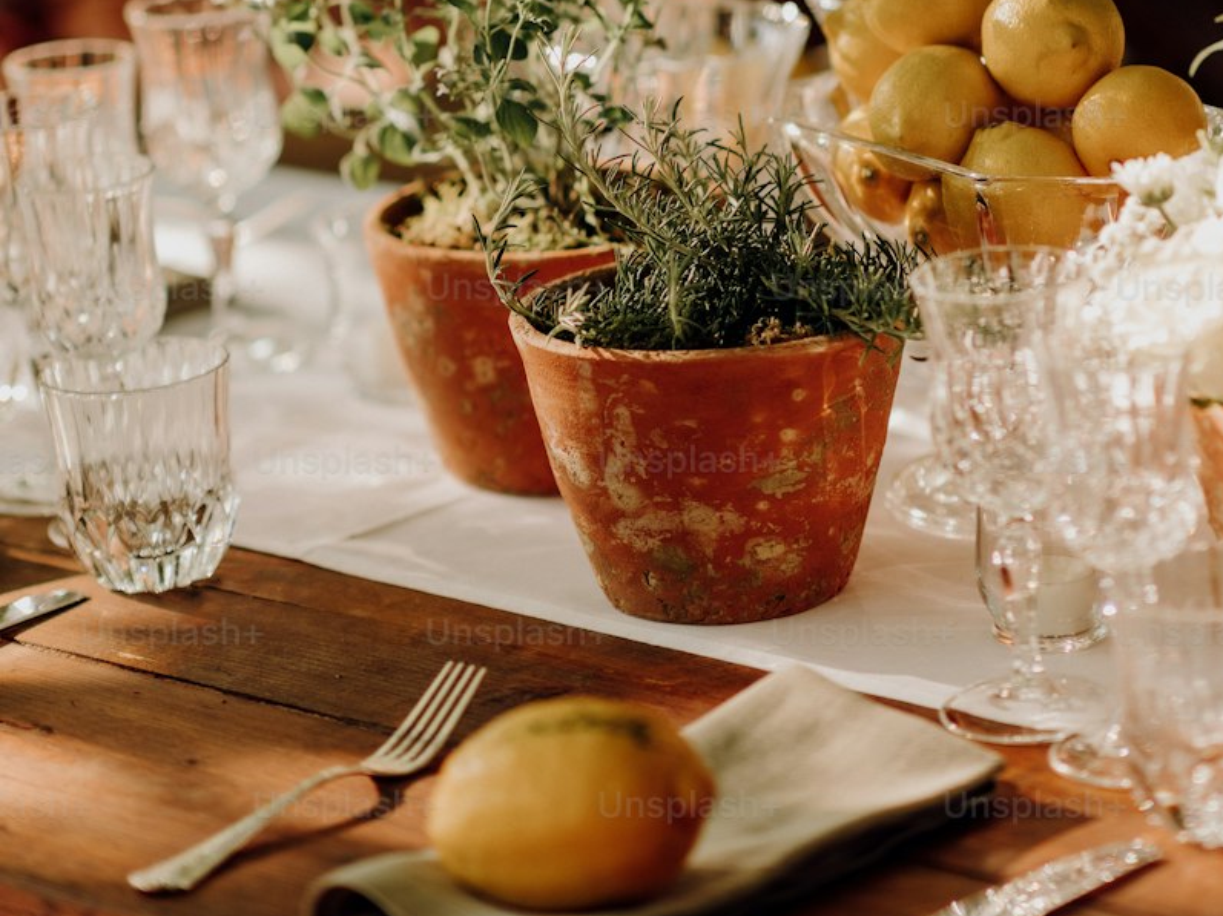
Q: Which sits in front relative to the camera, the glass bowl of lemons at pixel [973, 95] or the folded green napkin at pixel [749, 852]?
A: the folded green napkin
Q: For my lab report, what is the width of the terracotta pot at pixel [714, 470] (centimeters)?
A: roughly 11.9 cm
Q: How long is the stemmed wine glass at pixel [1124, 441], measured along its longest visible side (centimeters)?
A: roughly 18.0 cm
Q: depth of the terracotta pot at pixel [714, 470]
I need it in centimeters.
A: roughly 149.4 cm
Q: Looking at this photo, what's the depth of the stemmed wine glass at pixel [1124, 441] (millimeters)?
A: roughly 1360 mm
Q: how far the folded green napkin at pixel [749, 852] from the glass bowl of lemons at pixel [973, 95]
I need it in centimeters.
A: roughly 41.3 cm
